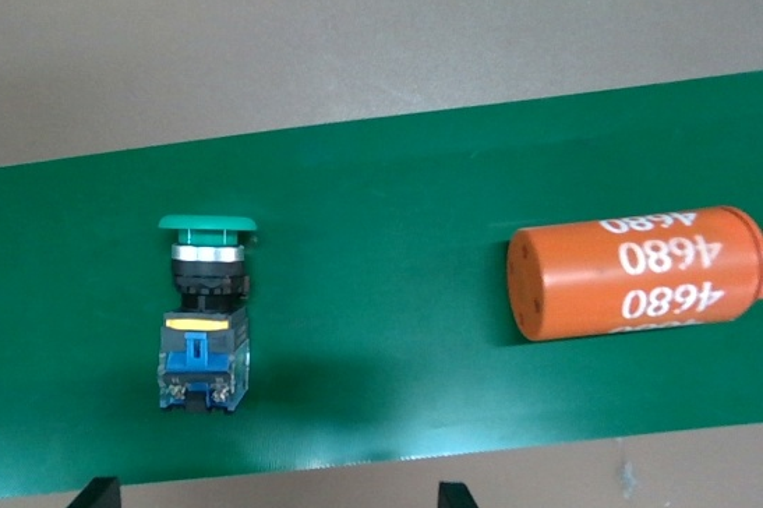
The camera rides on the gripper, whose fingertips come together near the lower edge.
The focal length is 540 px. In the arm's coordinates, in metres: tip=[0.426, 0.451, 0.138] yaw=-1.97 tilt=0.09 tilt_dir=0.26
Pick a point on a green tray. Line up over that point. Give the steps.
Green tray: at (20, 278)
Where the gripper would land: (303, 427)
Gap right in the picture ≈ -0.123 m
Gap up in the picture ≈ 0.068 m
Picture right, in the arm's axes = (cos(yaw), sin(yaw)) = (cos(-1.97), sin(-1.97)) = (-0.389, -0.921)
Picture up, in the arm's axes = (-sin(yaw), cos(yaw)) = (0.921, -0.389)
Move = gap right · picture right + gap up · picture up = -0.123 · (-0.389, -0.921) + 0.068 · (0.921, -0.389) = (0.110, 0.087) m
New position = tip + move = (0.426, 0.451) + (0.110, 0.087) = (0.536, 0.538) m
Length of the move = √(0.110² + 0.087²) = 0.140 m
Already lined up (within 0.02 m)? 0.140 ≥ 0.02, so no
